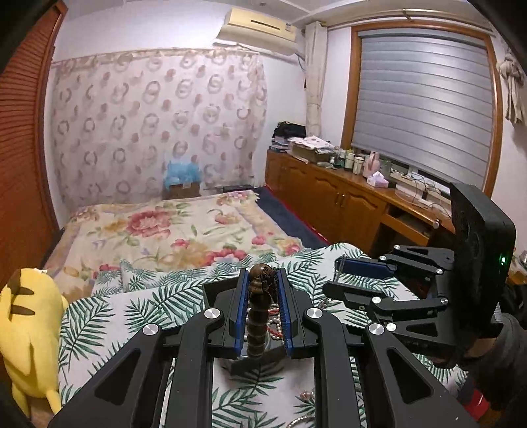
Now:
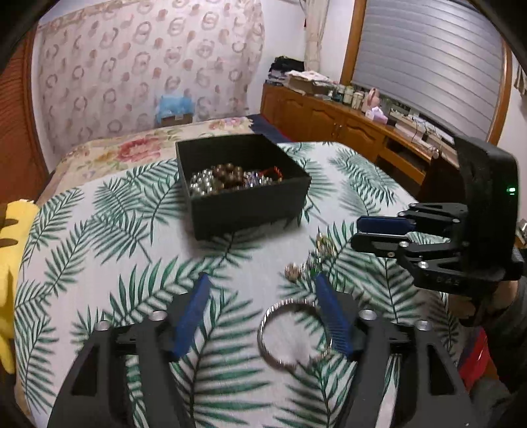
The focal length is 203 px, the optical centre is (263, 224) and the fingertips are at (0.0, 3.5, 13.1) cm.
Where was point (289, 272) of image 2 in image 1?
[303, 396]
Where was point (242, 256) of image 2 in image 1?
[268, 386]
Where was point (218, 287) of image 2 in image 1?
[253, 411]
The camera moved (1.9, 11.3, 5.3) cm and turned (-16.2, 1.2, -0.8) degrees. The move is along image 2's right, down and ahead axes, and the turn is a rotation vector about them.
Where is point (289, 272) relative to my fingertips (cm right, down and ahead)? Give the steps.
Match in image 1: (303, 396)
Lens distortion: too large to triangulate
Estimated depth ≈ 18.3 cm
Right of the camera ≈ 2.4 cm
Down from the camera ≈ 4.5 cm
From the fingertips = (right, down, depth) - fingertips = (2.4, 4.5, 18.3) - (0.0, 3.5, 13.1) = (2.4, 1.0, 5.2) cm
Would the fingertips close on that exact spot? no
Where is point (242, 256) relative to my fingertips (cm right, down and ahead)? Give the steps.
Match in image 1: (268, 386)
Lens distortion: too large to triangulate
Estimated depth ≈ 19.4 cm
Right of the camera = (x - centre x) × depth / focal length = (242 - 263) × 19.4 / 203 = -2.0 cm
Down from the camera = (y - centre y) × depth / focal length = (256 - 224) × 19.4 / 203 = 3.1 cm
From the fingertips = (right, down, depth) - fingertips = (-2.0, 3.1, 19.4) - (0.0, 3.5, 13.1) = (-2.0, -0.4, 6.3) cm
Would the fingertips close on that exact spot? no
